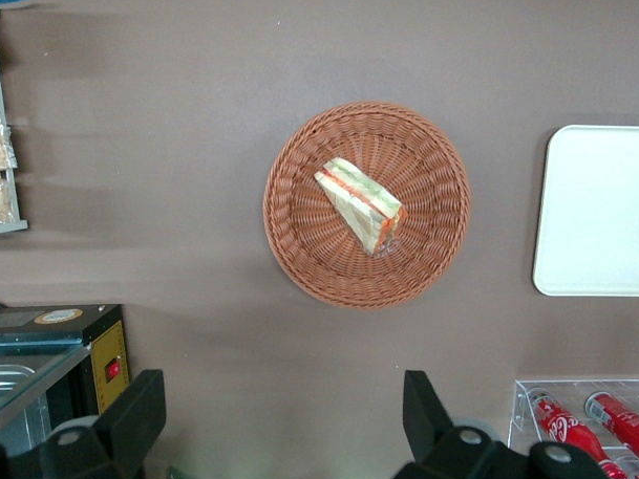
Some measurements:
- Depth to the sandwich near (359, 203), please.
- 52.7 cm
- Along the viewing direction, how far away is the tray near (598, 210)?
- 63.2 cm
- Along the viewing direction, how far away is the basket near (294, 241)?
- 61.4 cm
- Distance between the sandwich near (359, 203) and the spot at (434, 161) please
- 14.9 cm
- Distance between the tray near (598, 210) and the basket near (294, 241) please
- 47.5 cm
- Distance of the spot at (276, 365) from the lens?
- 66.2 cm
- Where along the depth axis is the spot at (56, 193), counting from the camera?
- 61.2 cm
